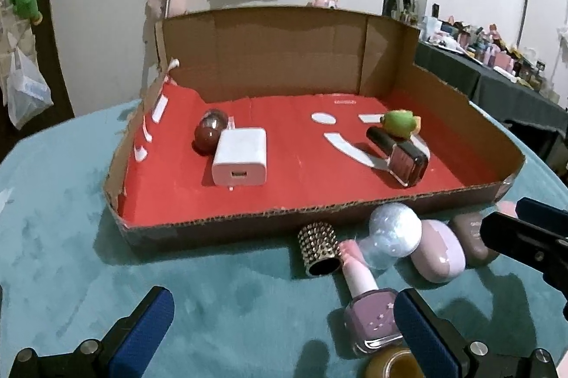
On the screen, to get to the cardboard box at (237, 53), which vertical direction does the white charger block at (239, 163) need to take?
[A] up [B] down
A
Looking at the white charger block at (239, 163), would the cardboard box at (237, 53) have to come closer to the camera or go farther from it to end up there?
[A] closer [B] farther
A
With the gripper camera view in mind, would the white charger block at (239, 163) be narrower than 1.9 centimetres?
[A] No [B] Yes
A
